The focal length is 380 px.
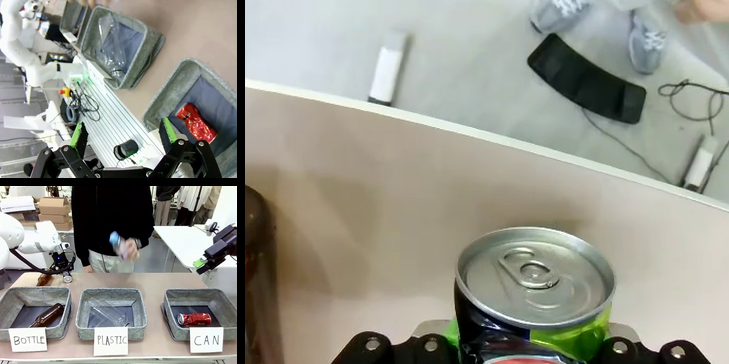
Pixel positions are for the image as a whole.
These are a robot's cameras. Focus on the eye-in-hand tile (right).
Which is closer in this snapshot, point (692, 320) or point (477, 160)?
point (477, 160)

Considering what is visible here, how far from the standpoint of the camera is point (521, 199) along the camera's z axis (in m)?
0.143

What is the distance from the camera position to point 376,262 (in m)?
0.147

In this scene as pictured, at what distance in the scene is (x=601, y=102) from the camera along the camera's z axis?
38.69 inches

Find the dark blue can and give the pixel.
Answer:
(535, 277)

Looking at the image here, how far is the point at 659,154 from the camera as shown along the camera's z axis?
1.047 metres

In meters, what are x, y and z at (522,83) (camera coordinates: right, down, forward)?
(0.089, -0.249, 0.942)

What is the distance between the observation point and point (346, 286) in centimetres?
15.0

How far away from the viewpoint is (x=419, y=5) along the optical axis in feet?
2.787

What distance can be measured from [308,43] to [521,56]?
0.535 meters

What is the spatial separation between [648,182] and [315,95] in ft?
0.435

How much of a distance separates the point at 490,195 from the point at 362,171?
0.158ft

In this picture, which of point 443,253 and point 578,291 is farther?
point 443,253

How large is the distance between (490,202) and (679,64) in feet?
3.414

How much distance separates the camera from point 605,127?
1.006 metres

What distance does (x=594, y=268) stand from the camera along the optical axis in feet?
0.396

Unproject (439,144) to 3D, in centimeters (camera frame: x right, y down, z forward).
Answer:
(-1.7, -1.3, 13.3)

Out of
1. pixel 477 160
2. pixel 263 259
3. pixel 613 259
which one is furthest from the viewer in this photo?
pixel 613 259
